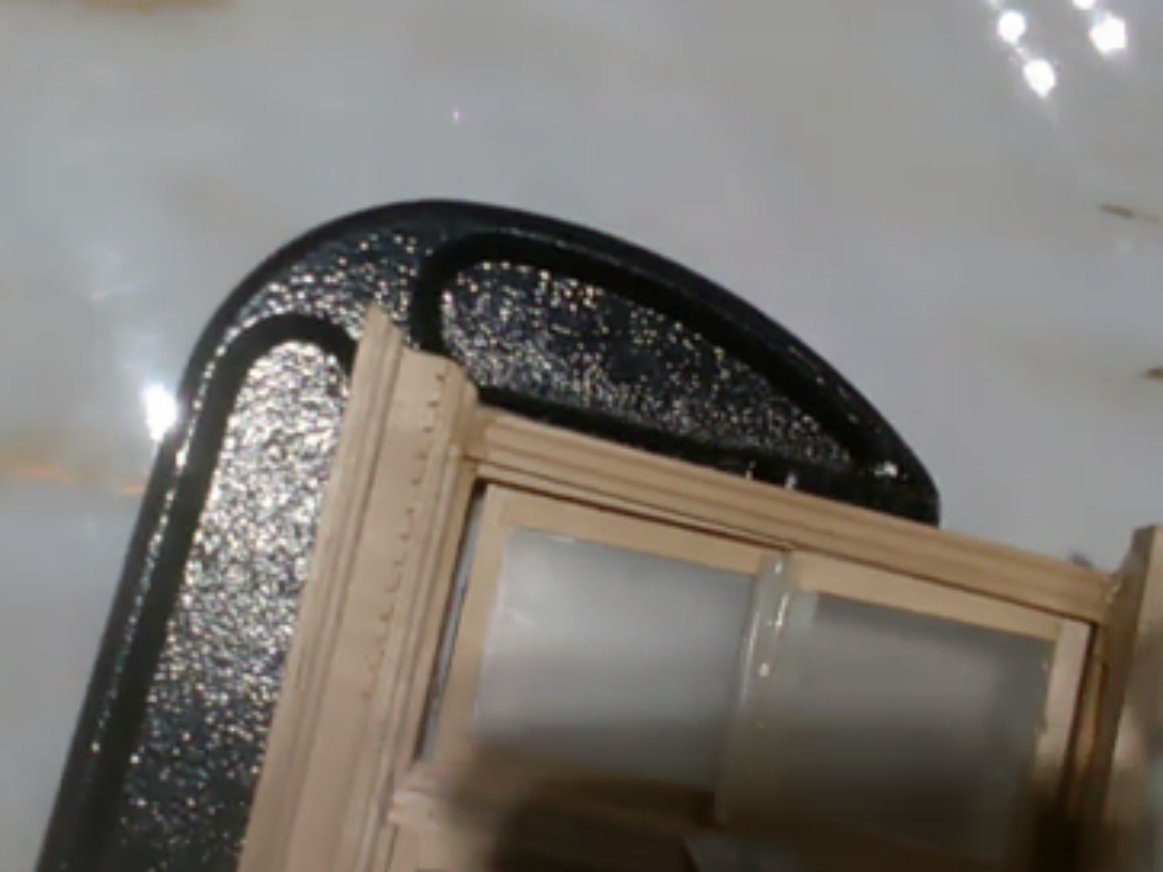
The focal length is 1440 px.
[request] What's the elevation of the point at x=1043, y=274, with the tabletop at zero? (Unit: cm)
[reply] Its height is 0.0 cm.
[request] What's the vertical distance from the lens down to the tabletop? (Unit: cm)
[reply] The camera is at 27.5 cm.
